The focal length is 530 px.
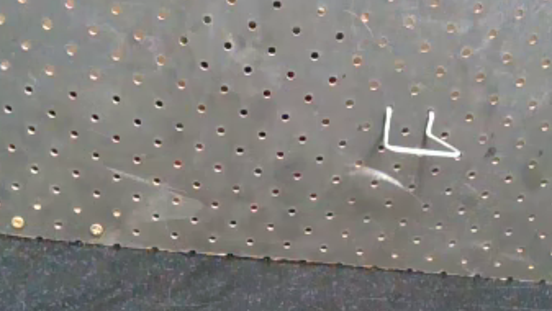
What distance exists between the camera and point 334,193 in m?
0.357

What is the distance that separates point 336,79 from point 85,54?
0.150m

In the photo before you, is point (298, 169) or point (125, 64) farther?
point (298, 169)

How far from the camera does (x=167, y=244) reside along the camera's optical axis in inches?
14.46

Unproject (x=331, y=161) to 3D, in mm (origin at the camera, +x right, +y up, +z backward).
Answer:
(36, -4, -349)

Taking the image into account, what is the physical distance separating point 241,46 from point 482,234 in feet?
0.694

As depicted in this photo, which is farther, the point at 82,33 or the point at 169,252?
the point at 169,252

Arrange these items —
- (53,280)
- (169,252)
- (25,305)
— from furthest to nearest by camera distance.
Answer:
(169,252), (53,280), (25,305)

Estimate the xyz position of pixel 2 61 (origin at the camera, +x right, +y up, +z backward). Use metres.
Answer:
(-0.162, 0.055, -0.320)

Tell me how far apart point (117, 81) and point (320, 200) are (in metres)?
0.150

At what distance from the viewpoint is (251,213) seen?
0.361 metres

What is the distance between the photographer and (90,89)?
0.328m

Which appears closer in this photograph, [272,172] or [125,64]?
[125,64]

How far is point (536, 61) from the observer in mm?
330

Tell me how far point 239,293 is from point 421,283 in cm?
13.0

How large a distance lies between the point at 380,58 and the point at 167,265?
19.2 cm

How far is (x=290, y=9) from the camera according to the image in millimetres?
316

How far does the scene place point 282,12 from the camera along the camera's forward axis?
316mm

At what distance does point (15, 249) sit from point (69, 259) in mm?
37

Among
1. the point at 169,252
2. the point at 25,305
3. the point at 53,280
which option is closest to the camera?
the point at 25,305

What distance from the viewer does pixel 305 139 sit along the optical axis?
344 mm

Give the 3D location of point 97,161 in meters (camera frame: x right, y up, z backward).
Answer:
(-0.115, -0.004, -0.344)

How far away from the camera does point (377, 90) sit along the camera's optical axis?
0.333 m
